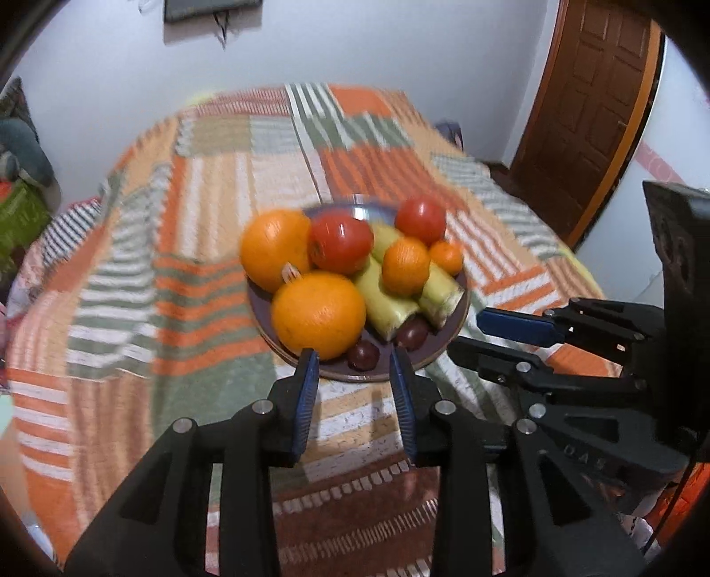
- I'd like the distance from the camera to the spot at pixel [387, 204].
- Estimated at 28.6 cm.
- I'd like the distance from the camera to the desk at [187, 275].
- Estimated at 22.1 cm.
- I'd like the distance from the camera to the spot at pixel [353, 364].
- Estimated at 18.0 cm.
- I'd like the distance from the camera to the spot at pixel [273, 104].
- Estimated at 42.3 cm.
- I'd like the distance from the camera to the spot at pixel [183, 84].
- Estimated at 72.7 cm.
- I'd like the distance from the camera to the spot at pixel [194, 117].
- Estimated at 33.8 cm.
